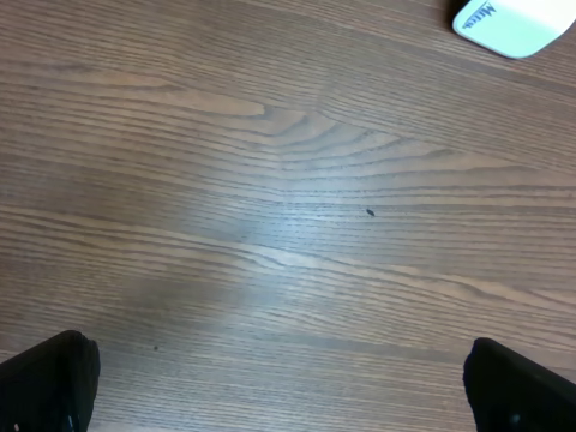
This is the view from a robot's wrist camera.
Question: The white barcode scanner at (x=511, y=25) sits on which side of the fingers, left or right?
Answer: Right.

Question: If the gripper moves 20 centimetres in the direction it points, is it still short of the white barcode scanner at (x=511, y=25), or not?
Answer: Yes.

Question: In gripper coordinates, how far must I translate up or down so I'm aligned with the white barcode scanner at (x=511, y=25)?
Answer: 7.4 centimetres up.

